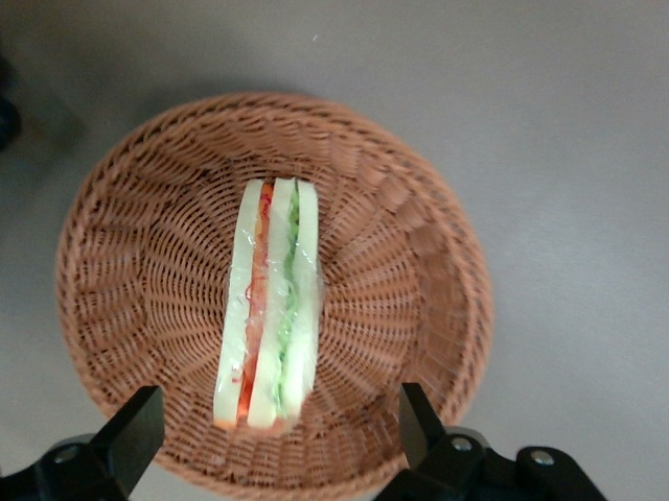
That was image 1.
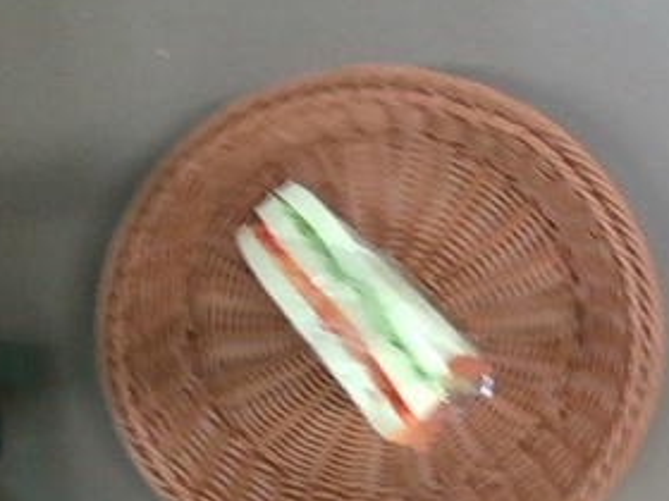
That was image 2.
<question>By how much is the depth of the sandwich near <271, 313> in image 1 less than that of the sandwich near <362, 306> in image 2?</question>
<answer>0.222 metres.</answer>
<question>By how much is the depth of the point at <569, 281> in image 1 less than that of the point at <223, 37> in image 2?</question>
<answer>0.209 metres.</answer>
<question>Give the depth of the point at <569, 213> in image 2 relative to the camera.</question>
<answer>0.480 metres.</answer>
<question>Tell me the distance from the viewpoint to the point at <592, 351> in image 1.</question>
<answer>0.311 metres.</answer>
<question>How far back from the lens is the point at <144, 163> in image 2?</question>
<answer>0.531 metres.</answer>
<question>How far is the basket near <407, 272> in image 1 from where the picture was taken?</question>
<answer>0.295 metres.</answer>
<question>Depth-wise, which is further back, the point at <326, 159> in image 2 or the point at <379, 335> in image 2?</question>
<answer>The point at <326, 159> in image 2.</answer>
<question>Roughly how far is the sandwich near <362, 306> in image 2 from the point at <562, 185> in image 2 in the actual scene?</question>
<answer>0.121 metres.</answer>
